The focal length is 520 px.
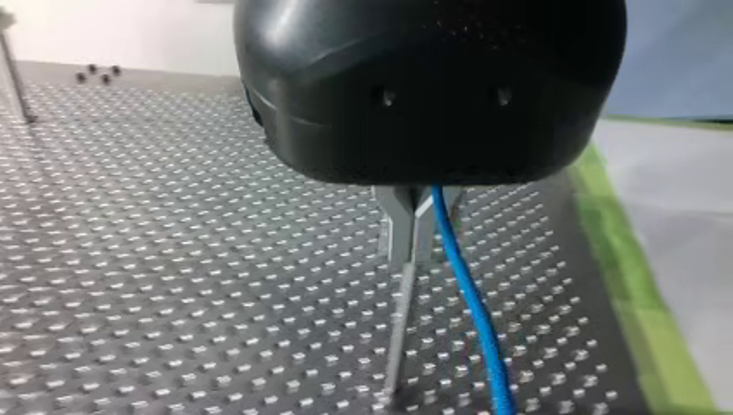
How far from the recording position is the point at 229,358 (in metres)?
0.32

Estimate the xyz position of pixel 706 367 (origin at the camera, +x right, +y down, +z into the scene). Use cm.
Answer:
(21.6, 9.3, 34.0)

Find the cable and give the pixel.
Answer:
(471, 303)

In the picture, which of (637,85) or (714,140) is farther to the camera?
(637,85)

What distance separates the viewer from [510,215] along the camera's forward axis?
463 mm

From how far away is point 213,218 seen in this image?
16.88 inches

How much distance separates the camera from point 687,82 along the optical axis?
732 mm

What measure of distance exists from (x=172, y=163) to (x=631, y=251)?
0.41 m

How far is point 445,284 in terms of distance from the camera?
385 mm

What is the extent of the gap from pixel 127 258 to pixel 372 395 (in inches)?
8.19

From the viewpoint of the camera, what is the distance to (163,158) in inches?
19.67

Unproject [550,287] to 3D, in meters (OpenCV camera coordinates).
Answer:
(0.132, 0.047, 0.390)

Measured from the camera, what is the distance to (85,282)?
35.9cm

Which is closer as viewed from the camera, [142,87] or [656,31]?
[142,87]

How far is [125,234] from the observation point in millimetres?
404

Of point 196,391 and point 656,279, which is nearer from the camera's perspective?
point 196,391

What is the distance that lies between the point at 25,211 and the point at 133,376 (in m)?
0.21

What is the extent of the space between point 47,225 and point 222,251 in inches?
5.48
